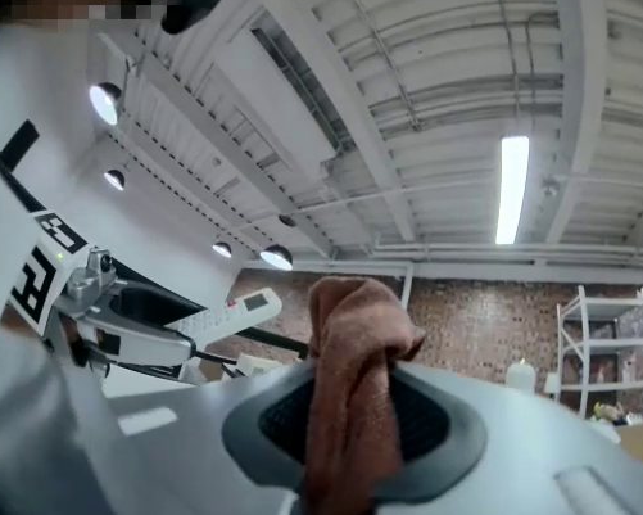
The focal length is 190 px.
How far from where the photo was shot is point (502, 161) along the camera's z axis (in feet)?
2.953

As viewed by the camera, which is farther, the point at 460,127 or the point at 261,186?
the point at 261,186

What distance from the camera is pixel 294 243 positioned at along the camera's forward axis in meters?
4.684

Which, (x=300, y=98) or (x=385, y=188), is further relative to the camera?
(x=385, y=188)

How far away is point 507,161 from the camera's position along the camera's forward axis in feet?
2.873

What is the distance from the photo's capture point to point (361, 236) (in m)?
2.959

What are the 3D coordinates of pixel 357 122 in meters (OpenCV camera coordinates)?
(0.274, -1.179, 1.489)

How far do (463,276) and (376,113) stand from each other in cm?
234.2

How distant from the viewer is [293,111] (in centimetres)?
157.9

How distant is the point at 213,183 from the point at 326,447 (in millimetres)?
4620

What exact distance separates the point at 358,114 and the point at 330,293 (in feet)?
5.988

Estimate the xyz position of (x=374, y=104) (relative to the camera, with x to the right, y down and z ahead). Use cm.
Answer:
(43.3, -143.2, 150.4)

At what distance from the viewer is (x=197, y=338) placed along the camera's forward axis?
0.163 meters

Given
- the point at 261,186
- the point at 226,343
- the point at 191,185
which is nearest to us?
the point at 261,186

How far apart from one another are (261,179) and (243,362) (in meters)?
2.714

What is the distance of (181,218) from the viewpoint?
16.154ft

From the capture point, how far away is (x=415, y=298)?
2.571 meters

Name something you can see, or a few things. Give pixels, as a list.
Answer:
- white shelf rack (605,344)
